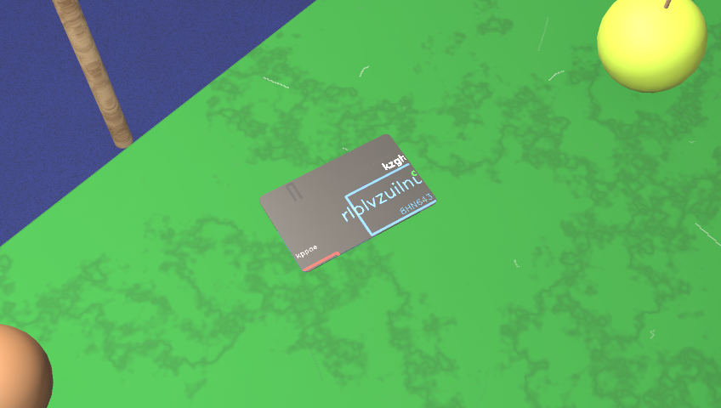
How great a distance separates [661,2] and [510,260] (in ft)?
0.550

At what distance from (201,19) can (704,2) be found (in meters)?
1.021

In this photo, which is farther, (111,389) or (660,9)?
(660,9)

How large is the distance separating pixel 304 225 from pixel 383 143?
70mm

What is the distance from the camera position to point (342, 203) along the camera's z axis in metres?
0.498

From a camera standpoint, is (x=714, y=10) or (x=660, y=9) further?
(x=714, y=10)

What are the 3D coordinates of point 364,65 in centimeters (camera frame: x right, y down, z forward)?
(0.2, -8.4, 54.6)

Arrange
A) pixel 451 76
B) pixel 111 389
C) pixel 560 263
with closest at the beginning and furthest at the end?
pixel 111 389 → pixel 560 263 → pixel 451 76

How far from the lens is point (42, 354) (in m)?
0.420

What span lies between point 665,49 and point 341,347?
0.240 metres

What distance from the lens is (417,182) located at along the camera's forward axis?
1.656ft

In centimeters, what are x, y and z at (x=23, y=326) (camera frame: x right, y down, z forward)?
(-17.5, 6.4, 46.3)

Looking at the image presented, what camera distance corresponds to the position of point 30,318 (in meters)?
0.465

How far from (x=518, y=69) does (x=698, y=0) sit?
13.2cm

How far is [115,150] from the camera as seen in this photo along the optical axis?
133.3 cm

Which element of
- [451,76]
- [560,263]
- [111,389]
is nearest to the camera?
[111,389]

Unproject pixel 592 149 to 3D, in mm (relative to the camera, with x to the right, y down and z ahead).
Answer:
(134, -32, 517)

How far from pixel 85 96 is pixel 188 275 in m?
0.985

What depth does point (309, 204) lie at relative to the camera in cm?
49.8

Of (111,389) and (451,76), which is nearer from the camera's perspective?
(111,389)

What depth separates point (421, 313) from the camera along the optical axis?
46.7 centimetres

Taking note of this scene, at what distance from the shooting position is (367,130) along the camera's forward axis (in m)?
0.523

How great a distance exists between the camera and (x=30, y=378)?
405mm
